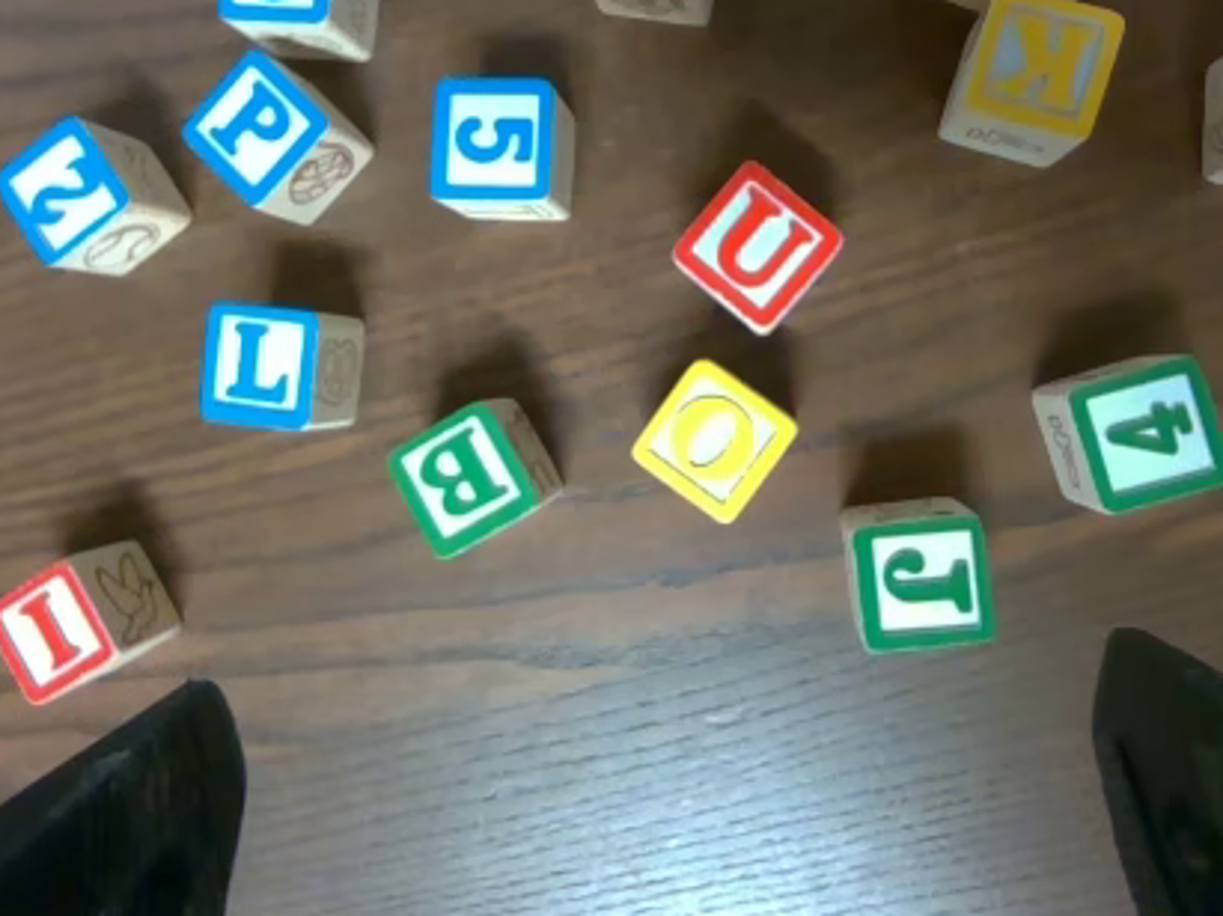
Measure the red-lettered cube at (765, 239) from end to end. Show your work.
Actual span ~ 3.1 cm
Opposite edges: (715, 299), (799, 199)
Span in the image = sqrt((799 - 715)**2 + (299 - 199)**2) = 131 px
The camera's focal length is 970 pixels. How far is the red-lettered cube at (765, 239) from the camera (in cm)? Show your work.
Distance from the camera = focal length * actual span / span in the image = 970 * 3.1 / 131 = 23.0 cm
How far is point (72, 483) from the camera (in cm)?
28.4
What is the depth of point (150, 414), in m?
0.281
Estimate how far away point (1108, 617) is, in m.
0.250
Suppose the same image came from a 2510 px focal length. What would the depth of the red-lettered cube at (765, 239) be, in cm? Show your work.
Distance from the camera = focal length * actual span / span in the image = 2510 * 3.1 / 131 = 59.4 cm
